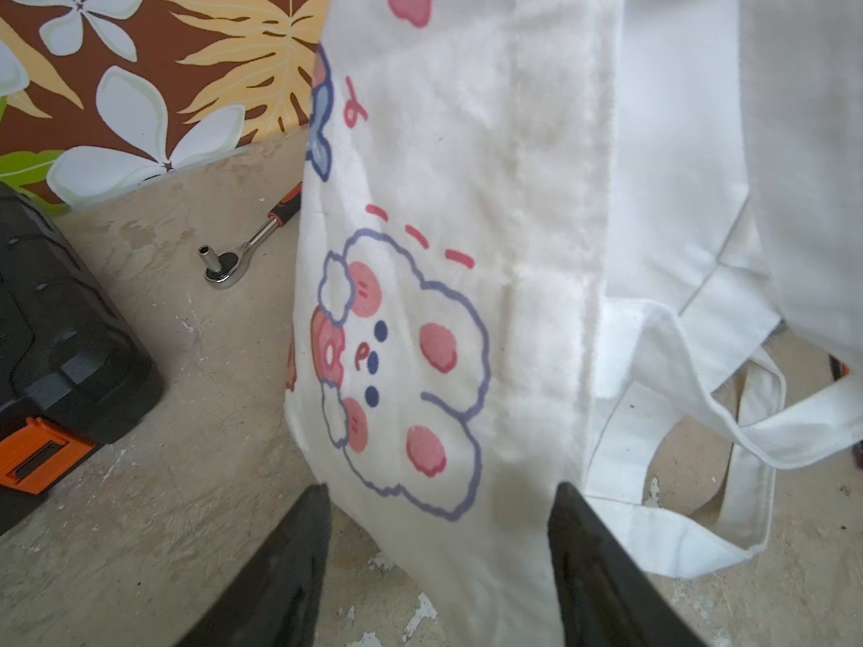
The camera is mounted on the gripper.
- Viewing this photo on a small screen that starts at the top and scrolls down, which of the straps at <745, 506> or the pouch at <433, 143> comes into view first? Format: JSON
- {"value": "the pouch"}
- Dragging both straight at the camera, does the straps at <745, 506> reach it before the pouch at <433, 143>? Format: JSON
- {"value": "no"}
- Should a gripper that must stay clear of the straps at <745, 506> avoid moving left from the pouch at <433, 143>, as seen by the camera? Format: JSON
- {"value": "no"}
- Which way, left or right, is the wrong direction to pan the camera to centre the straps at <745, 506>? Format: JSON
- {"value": "left"}
